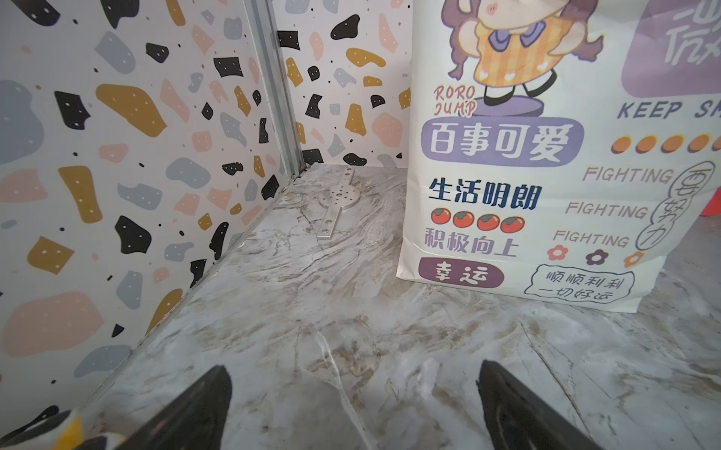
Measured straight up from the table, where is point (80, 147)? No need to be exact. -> 14 cm.
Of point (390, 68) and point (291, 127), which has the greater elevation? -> Point (390, 68).
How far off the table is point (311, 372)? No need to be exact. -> 0 cm.
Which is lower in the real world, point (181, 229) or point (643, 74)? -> Point (181, 229).
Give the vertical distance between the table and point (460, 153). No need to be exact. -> 13 cm.
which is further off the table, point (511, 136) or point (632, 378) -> Point (511, 136).
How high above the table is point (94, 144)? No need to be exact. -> 14 cm.
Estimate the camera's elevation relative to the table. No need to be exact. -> 20 cm.
